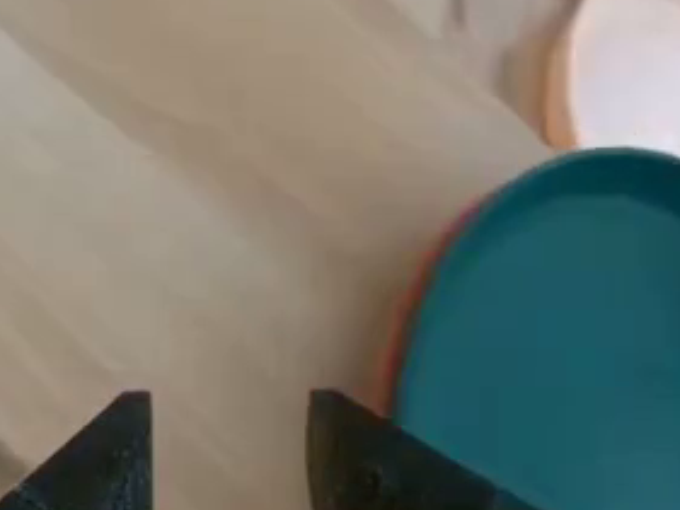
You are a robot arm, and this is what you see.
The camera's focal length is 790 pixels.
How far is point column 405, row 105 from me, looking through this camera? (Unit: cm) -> 26.8 cm
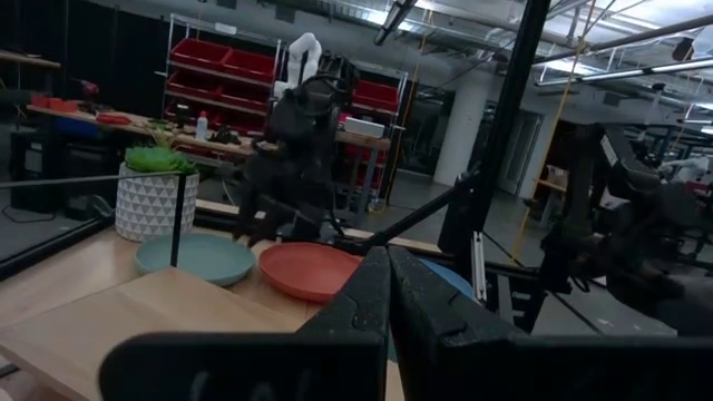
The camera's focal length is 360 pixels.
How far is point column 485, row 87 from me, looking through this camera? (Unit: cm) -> 484.1 cm
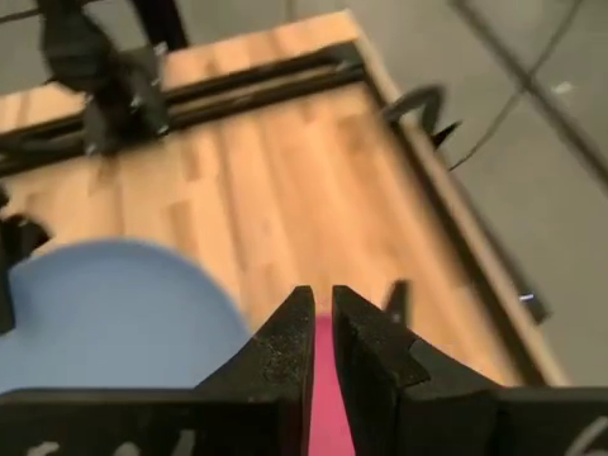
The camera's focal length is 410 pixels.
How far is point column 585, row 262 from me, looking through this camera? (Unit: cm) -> 137.3 cm
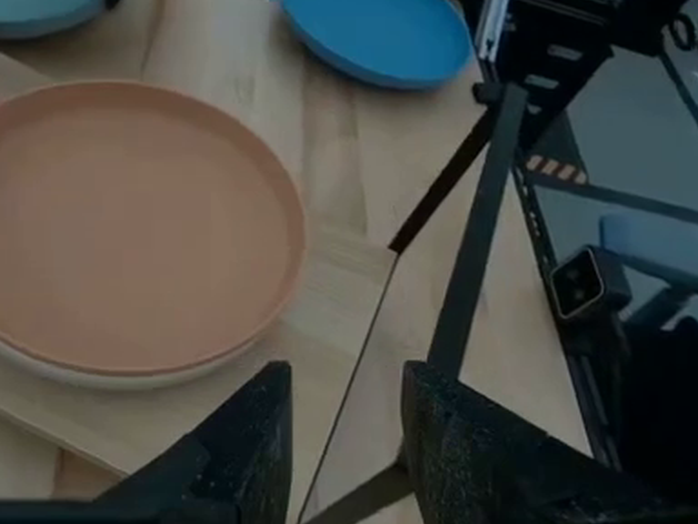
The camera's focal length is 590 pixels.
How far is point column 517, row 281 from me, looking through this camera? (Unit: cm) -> 48.3 cm
